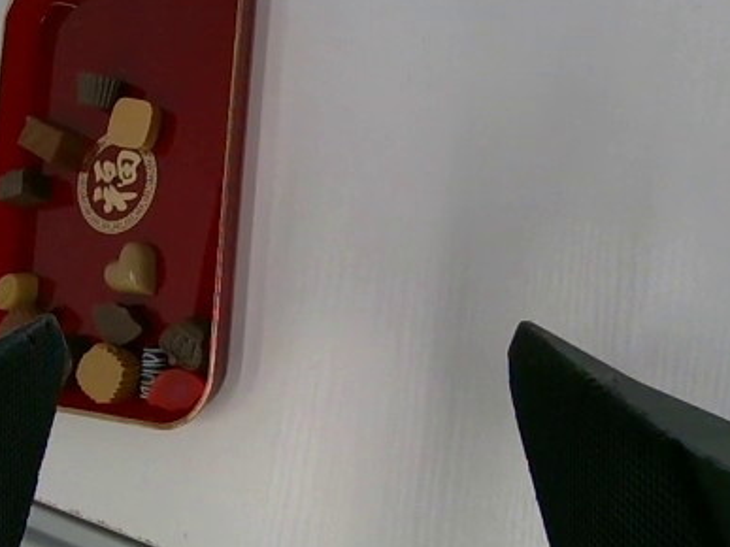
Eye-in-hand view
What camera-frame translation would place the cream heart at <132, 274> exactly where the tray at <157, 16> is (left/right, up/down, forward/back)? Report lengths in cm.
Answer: right: 0.7, up: 13.7, forward: 2.6
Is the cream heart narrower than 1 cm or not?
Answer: Nope.
